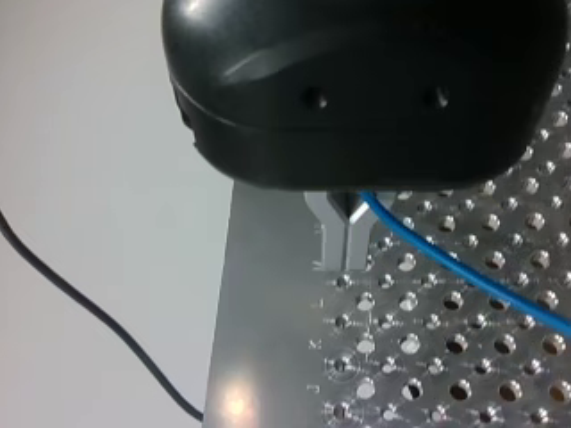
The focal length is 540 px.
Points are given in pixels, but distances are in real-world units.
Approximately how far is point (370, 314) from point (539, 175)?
4.34 inches

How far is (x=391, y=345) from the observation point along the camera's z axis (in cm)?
24.1

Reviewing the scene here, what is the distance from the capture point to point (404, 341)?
0.243 meters

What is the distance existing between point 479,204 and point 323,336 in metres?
0.101

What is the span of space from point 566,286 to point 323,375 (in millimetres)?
116

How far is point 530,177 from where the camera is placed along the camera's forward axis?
0.874ft

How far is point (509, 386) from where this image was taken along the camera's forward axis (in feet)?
0.738

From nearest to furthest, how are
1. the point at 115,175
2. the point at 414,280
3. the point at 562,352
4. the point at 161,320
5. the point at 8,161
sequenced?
the point at 562,352, the point at 414,280, the point at 161,320, the point at 115,175, the point at 8,161

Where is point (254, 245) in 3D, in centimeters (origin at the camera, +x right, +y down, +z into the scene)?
(-1.6, 1.6, 28.0)

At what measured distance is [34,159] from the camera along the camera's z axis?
2.789ft

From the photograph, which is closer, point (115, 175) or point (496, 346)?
point (496, 346)

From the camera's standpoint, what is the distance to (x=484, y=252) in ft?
0.829

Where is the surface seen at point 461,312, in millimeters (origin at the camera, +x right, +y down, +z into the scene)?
(80, 45, 242)

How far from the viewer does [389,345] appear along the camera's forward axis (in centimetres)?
24.2

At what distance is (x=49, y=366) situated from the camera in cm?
78.6

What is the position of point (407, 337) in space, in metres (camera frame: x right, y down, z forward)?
(0.055, 0.056, 0.242)

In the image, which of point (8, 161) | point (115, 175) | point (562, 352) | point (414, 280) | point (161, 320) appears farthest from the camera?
point (8, 161)

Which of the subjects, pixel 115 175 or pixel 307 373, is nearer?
pixel 307 373

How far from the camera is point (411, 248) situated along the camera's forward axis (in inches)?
10.28

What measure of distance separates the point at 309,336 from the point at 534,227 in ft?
0.392

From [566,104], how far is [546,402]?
155 mm

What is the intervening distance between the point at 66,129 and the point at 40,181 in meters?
0.089

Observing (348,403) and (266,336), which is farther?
(266,336)
